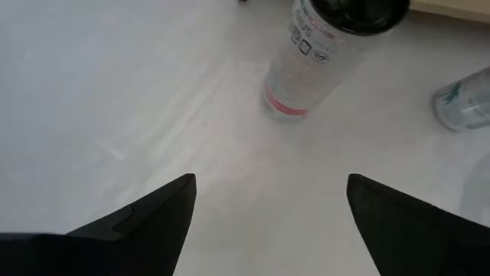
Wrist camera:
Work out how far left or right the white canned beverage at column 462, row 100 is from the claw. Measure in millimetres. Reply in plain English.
Approximately 207 mm to the right.
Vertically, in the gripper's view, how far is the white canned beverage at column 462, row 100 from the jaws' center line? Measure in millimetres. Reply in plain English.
You need 9 mm up.
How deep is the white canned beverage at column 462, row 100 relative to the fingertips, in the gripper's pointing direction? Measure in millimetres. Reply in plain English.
Estimated 152 mm.
